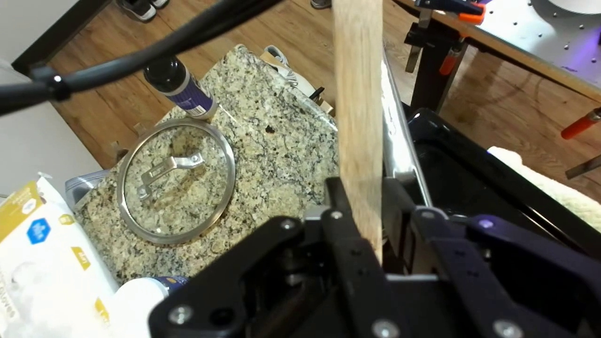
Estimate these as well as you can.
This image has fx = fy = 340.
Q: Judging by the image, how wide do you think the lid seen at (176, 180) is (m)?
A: I'd estimate 0.178 m.
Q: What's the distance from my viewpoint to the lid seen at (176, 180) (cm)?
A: It's 48.2 cm away.
